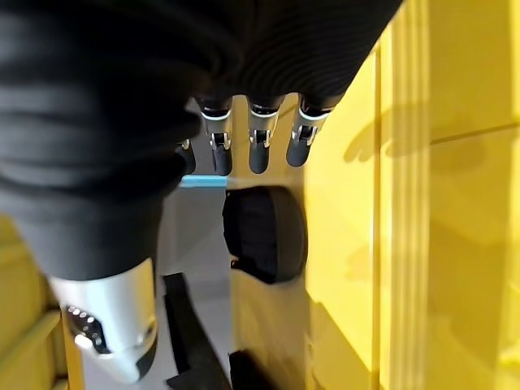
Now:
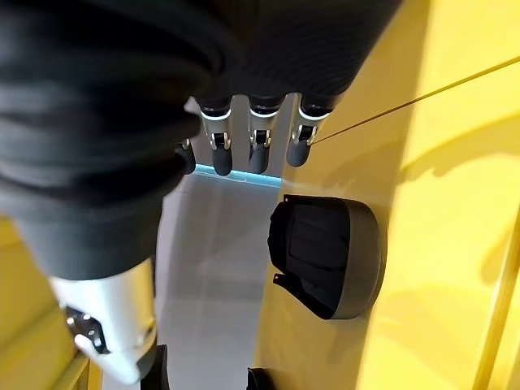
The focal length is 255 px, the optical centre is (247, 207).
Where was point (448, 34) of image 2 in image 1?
hidden
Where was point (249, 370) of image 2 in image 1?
[229, 355]
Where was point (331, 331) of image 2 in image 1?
[283, 296]
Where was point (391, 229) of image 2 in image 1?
[306, 202]
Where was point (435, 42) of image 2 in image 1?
hidden
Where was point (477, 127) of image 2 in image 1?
[341, 116]
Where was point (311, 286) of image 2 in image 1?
[262, 263]
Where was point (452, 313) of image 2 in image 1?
[348, 253]
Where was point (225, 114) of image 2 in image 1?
on the gripper
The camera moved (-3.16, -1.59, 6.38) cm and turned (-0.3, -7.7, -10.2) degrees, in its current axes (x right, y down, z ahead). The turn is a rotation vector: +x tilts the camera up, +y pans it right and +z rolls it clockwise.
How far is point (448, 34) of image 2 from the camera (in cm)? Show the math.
Same point in image 1: hidden, so can't triangulate
Depth ≈ 26.2 cm
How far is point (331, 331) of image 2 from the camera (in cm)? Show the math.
Same point in image 1: (283, 296)
Lens distortion: small
Corrected for the turn = (283, 296) rotated by (0.3, 7.7, 10.2) degrees = (302, 305)
Disparity in x = 302 - 331 = -29 px
Pixels from centre = 302 - 247 = 55 px
Depth = (focal length × move right - pixels from centre × move ahead) / disparity = (255 × (-3.16) - 55 × 6.38) / (-29) = (-805.8 - 350.9) / (-29) = -1156.7 / (-29) = 39.9 cm
